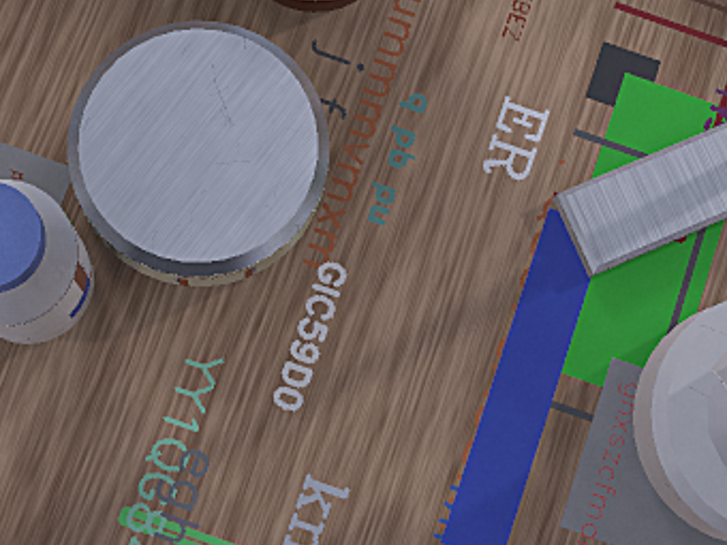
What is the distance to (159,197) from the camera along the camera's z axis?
556 millimetres

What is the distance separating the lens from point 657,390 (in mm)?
562

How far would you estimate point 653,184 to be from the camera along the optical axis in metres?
0.592

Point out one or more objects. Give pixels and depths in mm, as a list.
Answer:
- bottle (11,261): 484 mm
- can (199,152): 559 mm

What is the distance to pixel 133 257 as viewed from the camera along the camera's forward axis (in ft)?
1.826
